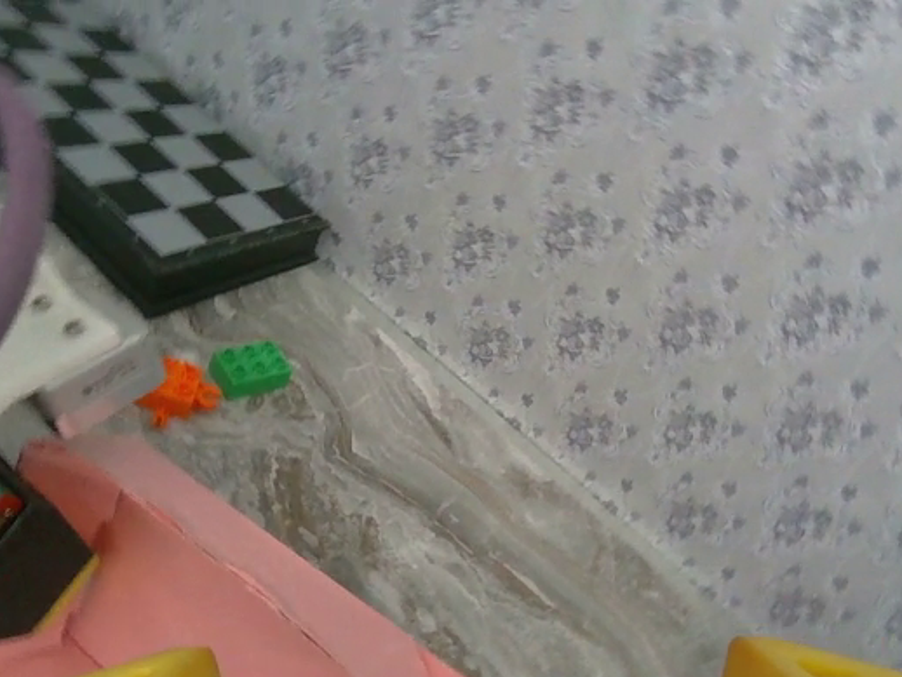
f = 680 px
Looking at the image, how far left or right of the fingertips is the green block? No need to be exact.
15 centimetres left.
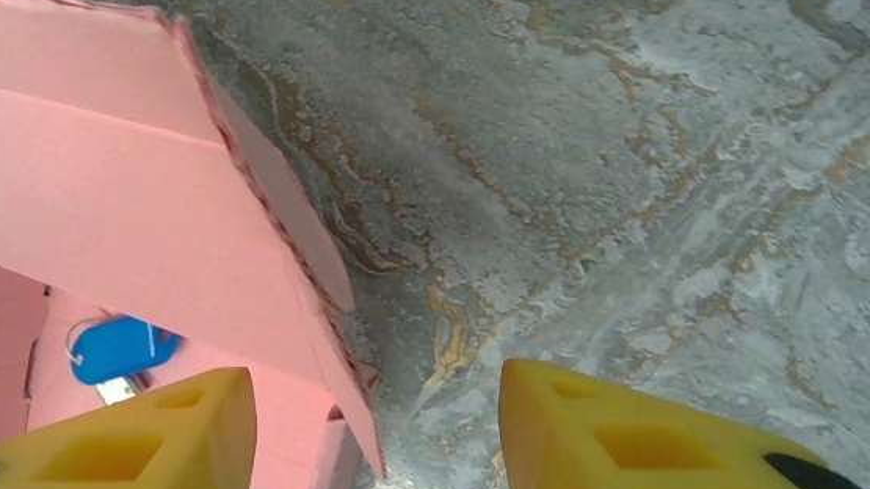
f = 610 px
Looking at the image, how far left or right of the fingertips is the blue key tag? No need to be exact.
10 centimetres left.
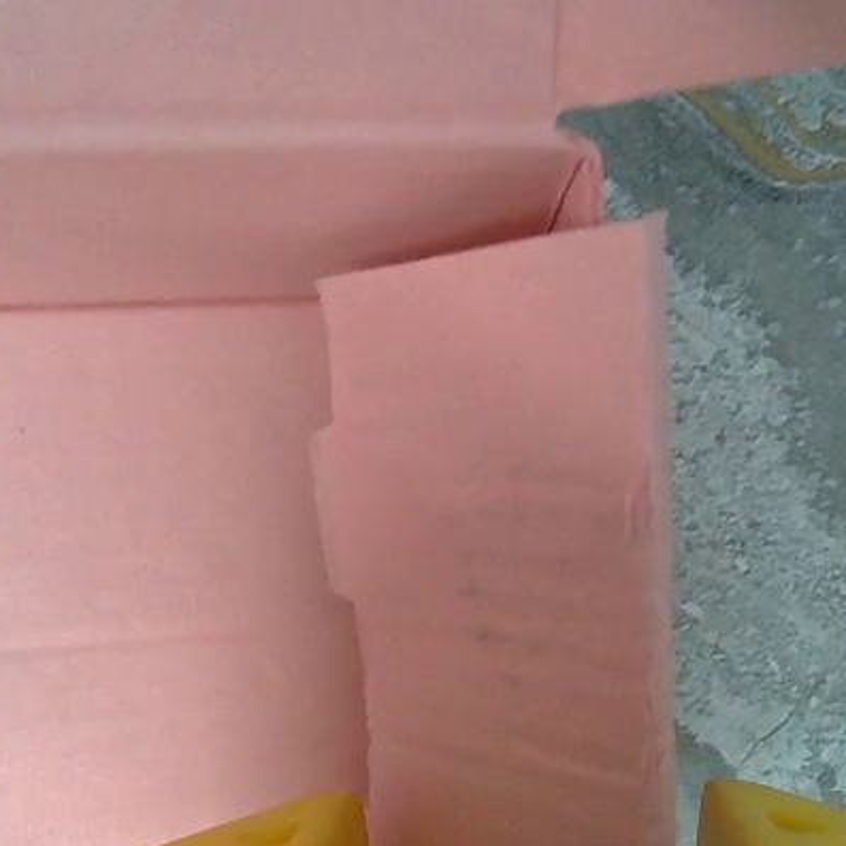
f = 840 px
Looking at the image, how far left or right of the fingertips is the paper box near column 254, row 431? No need to be exact.
4 centimetres left.
